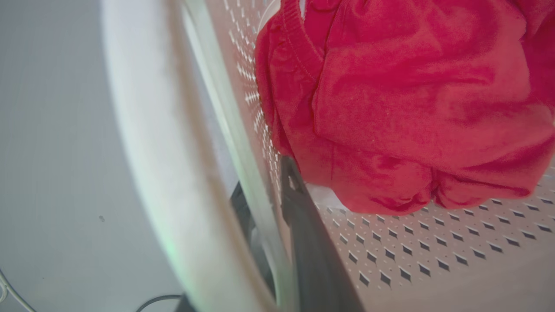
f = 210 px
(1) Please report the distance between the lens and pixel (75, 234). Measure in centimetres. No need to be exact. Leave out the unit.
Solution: 35
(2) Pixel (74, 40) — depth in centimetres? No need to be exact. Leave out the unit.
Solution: 38
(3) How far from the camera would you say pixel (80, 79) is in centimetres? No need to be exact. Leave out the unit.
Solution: 39
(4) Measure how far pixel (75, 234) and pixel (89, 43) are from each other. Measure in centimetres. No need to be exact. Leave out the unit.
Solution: 34
